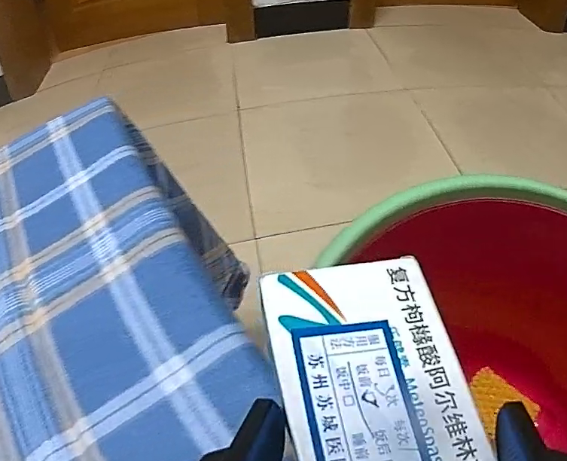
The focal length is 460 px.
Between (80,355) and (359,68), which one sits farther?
(359,68)

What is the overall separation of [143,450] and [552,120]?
4.704 ft

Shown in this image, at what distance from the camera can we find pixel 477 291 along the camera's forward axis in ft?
1.030

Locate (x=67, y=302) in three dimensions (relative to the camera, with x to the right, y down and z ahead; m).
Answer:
(-0.106, 0.030, 0.205)

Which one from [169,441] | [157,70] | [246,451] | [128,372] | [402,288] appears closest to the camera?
[246,451]

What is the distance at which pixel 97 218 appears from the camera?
0.791 ft

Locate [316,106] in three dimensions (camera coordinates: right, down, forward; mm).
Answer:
(84, -355, 1297)

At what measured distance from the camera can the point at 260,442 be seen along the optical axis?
0.097 metres

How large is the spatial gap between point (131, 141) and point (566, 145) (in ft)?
4.076

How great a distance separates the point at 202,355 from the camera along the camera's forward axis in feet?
0.586

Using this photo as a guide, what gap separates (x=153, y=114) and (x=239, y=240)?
0.622m

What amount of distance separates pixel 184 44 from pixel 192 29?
147 mm

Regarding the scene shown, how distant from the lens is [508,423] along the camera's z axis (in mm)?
92

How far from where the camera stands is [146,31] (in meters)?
1.775

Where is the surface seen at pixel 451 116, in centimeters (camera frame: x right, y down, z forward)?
(46.3, -33.7, 123.5)

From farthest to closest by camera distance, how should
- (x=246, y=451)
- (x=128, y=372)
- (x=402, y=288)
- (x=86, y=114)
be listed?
(x=86, y=114), (x=128, y=372), (x=402, y=288), (x=246, y=451)

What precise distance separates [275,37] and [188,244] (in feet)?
5.230

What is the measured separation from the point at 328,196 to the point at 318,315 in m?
0.930

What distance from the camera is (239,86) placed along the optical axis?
4.640ft

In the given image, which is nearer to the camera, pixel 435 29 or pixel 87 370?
pixel 87 370

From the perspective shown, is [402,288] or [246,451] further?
[402,288]

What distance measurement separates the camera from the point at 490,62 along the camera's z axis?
146.8 centimetres

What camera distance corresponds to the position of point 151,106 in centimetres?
139.1
